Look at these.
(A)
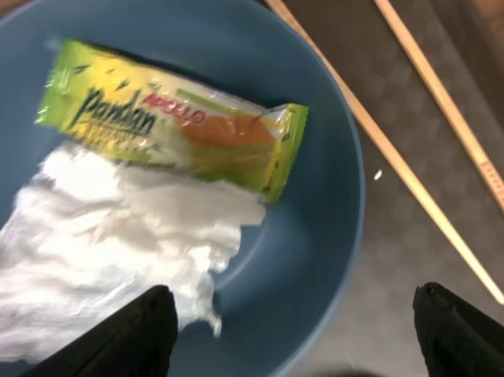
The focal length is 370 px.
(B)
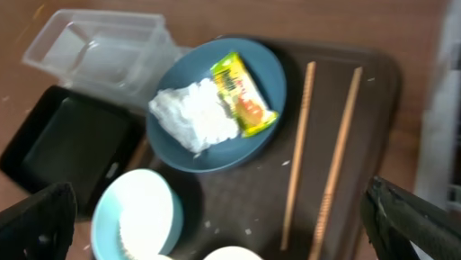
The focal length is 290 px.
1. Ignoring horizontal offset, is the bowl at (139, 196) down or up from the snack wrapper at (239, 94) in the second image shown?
down
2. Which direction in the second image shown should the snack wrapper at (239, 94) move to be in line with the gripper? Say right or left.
left
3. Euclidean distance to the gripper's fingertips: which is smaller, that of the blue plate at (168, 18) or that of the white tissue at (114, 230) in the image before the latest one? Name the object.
white tissue
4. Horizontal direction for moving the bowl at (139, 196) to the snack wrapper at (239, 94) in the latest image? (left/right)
right
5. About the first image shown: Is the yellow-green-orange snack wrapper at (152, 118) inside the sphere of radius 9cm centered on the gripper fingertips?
no
